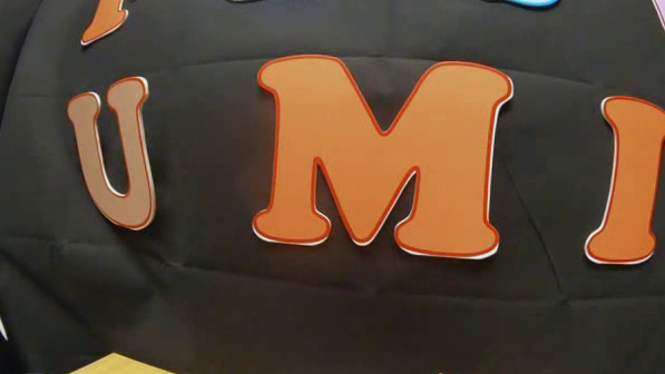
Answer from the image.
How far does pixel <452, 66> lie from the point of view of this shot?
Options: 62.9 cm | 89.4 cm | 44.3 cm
44.3 cm
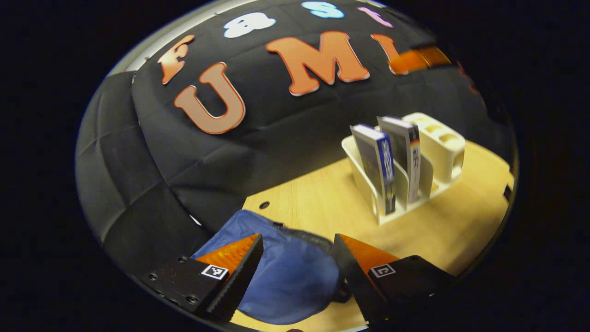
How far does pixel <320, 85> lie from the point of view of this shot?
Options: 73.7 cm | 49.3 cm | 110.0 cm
49.3 cm
